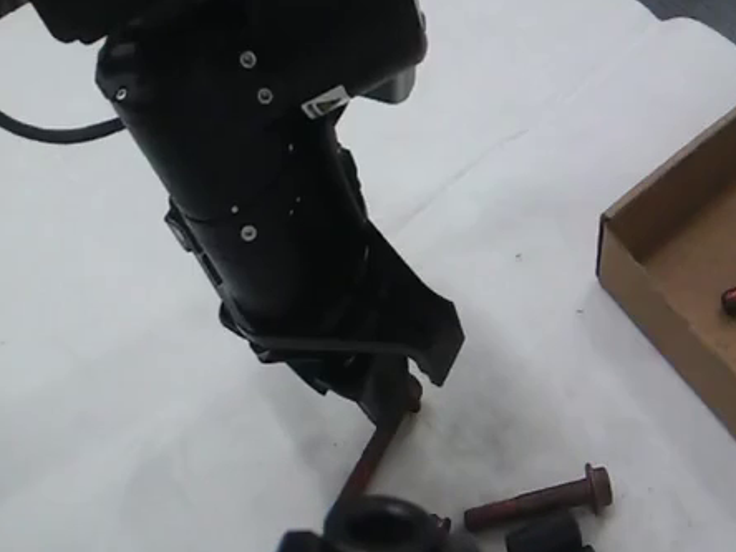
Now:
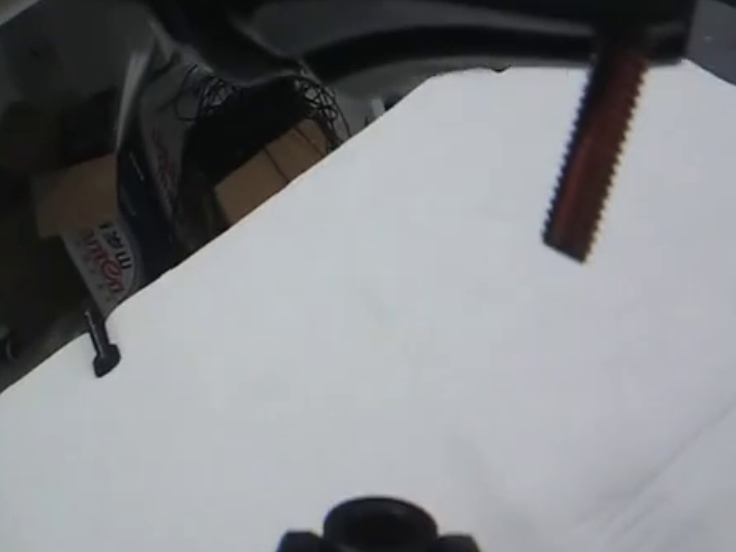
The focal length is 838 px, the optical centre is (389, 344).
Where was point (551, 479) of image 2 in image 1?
hidden
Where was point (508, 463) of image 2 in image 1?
hidden
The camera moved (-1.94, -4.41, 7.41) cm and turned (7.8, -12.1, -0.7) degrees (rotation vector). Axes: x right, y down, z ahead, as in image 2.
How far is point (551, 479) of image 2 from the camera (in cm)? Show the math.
Same point in image 1: hidden, so can't triangulate
Depth ≈ 35.5 cm
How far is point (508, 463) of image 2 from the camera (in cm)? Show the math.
Same point in image 1: hidden, so can't triangulate
Depth ≈ 36.8 cm
